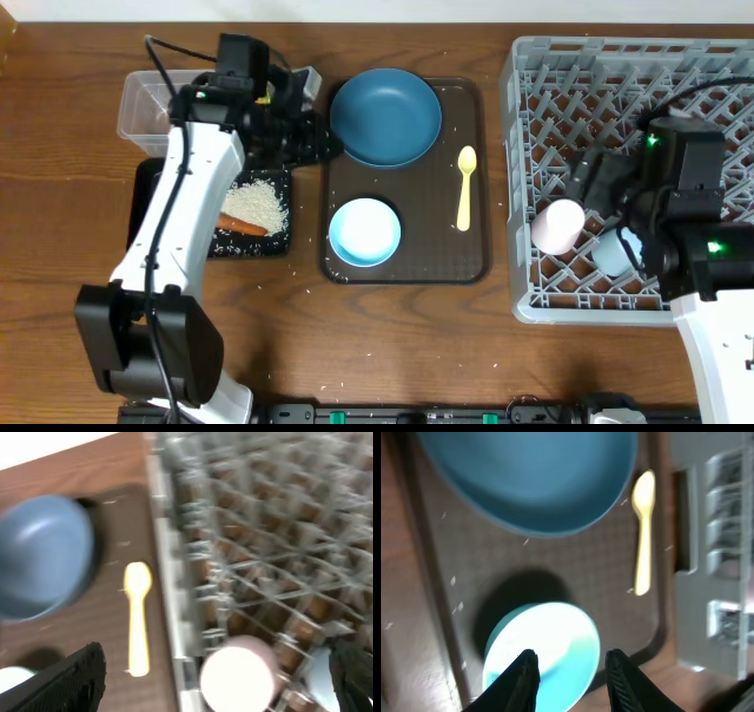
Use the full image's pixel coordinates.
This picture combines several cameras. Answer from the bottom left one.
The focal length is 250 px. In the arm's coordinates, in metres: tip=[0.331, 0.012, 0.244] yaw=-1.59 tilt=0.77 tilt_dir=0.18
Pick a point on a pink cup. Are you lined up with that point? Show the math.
Pink cup: at (237, 673)
Spot straight below the gripper: (239, 658)
Gap right in the image: about -0.002 m
Gap up in the image: about -0.012 m
Image right, in the arm's axes = (cos(yaw), sin(yaw)) = (cos(-1.59), sin(-1.59)) = (-0.019, -1.000)
Image up, in the arm's axes = (-sin(yaw), cos(yaw)) = (1.000, -0.019)
Move = gap right * image right + gap up * image up = -0.002 * (-0.019, -1.000) + (-0.012) * (1.000, -0.019) = (-0.012, 0.002) m
Goal = tip + move = (0.331, 0.012) + (-0.012, 0.002) = (0.319, 0.014) m
Distance to move = sqrt((-0.012)^2 + 0.002^2) = 0.012 m
Lined up (within 0.02 m)? 0.012 < 0.02, so yes
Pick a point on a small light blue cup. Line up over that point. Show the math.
Small light blue cup: at (319, 677)
Spot straight below the gripper: (239, 658)
Gap right in the image: about 0.082 m
Gap up in the image: about -0.021 m
Image right, in the arm's axes = (cos(yaw), sin(yaw)) = (cos(-1.59), sin(-1.59)) = (-0.019, -1.000)
Image up, in the arm's axes = (-sin(yaw), cos(yaw)) = (1.000, -0.019)
Move = gap right * image right + gap up * image up = 0.082 * (-0.019, -1.000) + (-0.021) * (1.000, -0.019) = (-0.023, -0.082) m
Goal = tip + move = (0.331, 0.012) + (-0.023, -0.082) = (0.308, -0.070) m
Distance to move = sqrt((-0.023)^2 + (-0.082)^2) = 0.085 m
Lined up before the move (within 0.02 m)? 0.085 >= 0.02, so no
